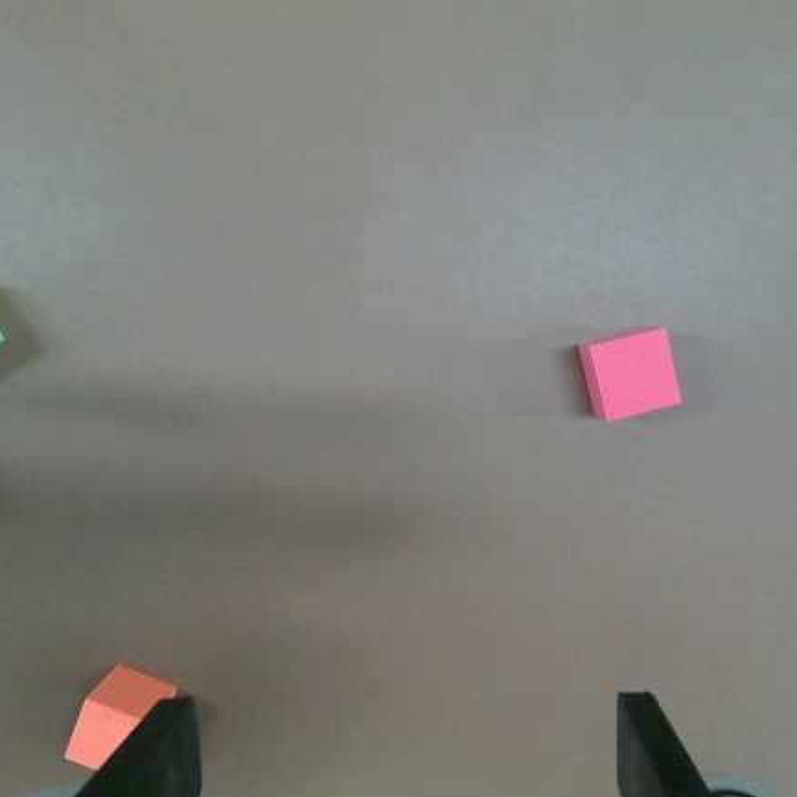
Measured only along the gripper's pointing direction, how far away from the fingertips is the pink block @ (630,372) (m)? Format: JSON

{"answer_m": 0.39}

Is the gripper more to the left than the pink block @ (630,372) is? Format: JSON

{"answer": true}

